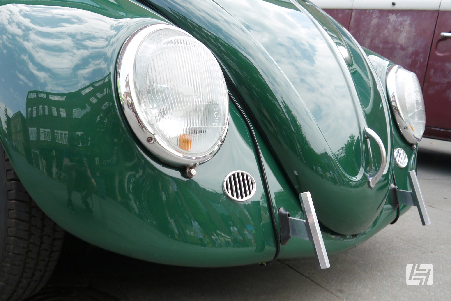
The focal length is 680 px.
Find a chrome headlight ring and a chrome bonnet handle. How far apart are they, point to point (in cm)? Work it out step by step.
Chrome headlight ring: at (173, 94), depth ~ 98.6 cm
Chrome bonnet handle: at (383, 157), depth ~ 117.2 cm
Gap across the image ~ 36.2 cm
Depth gap = 117.2 - 98.6 = 18.6 cm
Total distance = sqrt(gap across the image**2 + depth gap**2) = sqrt(36.2**2 + 18.6**2) = 40.7 cm
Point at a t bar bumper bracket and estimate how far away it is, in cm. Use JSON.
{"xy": [304, 229], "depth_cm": 106.0}
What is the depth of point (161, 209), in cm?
98.1
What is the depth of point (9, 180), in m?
1.039
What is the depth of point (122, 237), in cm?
98.1
